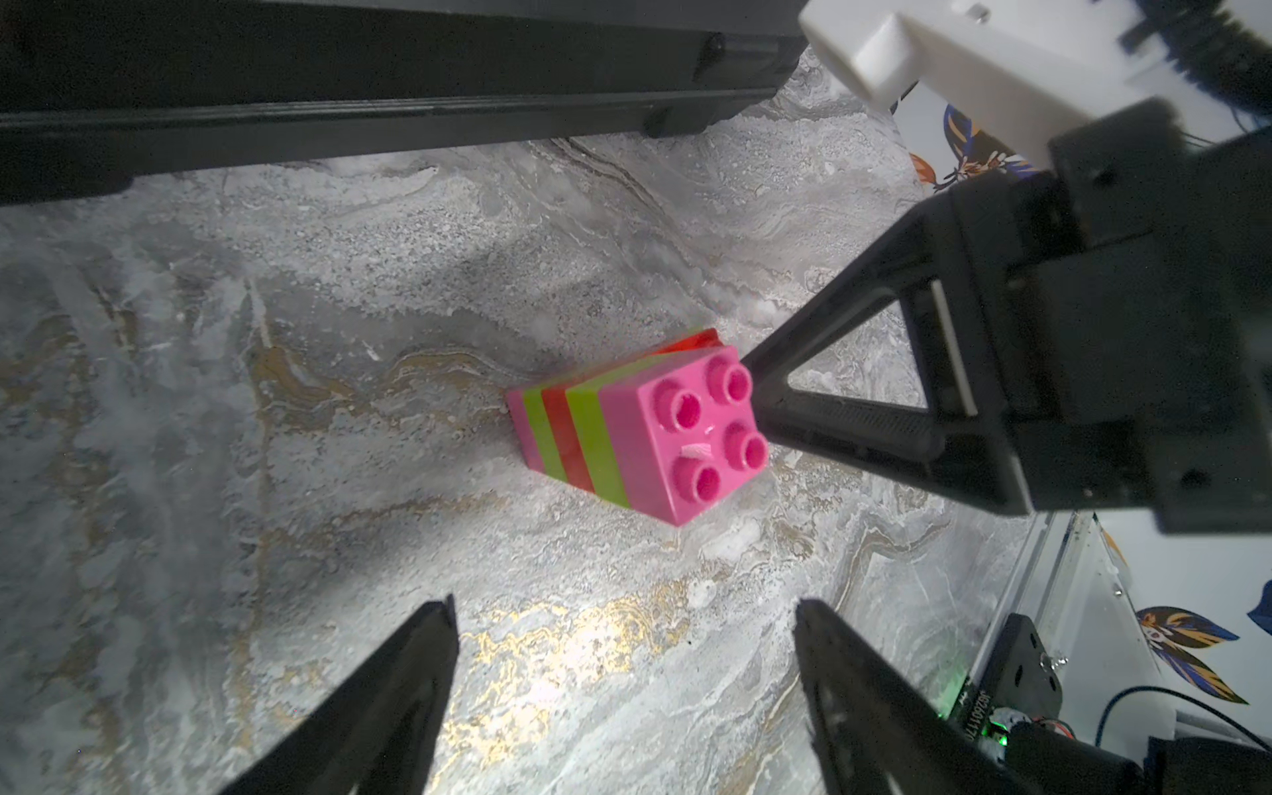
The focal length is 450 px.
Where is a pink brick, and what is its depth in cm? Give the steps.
Pixel: (691, 448)
Opposite edges: (616, 457), (752, 416)
Apparent size = sqrt((752 - 616)**2 + (457 - 416)**2) = 142 px
Physical size ~ 3.3 cm
Depth = focal length * physical size / apparent size = 450 * 3.3 / 142 = 10.5 cm
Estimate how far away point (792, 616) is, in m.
0.229
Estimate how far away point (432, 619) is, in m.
0.085
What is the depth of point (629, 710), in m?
0.180
